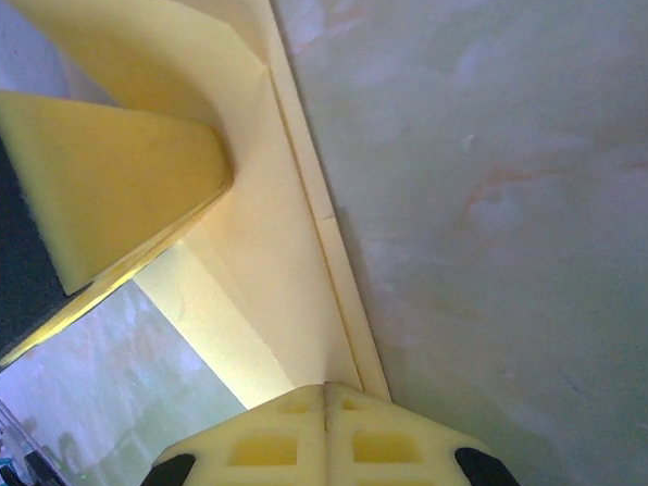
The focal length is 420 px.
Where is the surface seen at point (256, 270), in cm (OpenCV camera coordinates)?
(-1.6, 0.6, 9.9)

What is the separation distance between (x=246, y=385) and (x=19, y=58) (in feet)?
0.511

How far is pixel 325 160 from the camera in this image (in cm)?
7.8

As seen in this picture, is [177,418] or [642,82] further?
[177,418]

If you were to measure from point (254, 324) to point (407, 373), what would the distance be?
43mm

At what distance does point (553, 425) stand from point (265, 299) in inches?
2.43

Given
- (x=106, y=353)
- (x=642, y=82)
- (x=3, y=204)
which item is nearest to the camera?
(x=642, y=82)

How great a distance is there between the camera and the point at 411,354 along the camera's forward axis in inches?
3.04

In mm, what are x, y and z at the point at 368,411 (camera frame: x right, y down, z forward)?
(8, 31, 77)

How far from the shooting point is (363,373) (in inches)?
3.38

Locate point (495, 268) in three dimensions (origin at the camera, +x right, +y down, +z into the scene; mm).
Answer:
(25, 4, 63)

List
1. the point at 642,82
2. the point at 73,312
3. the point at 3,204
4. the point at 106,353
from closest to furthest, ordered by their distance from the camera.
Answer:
the point at 642,82 < the point at 3,204 < the point at 73,312 < the point at 106,353

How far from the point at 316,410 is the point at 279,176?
45 mm

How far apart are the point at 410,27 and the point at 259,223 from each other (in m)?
0.050

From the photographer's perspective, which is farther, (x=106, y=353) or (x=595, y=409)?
(x=106, y=353)

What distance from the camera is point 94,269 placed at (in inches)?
2.79

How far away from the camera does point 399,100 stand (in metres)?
0.065

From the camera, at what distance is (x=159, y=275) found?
0.132 metres

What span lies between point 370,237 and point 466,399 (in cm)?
3.2

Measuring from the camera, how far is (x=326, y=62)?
2.82 inches

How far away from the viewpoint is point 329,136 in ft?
0.247

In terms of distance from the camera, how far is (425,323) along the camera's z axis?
0.241 ft
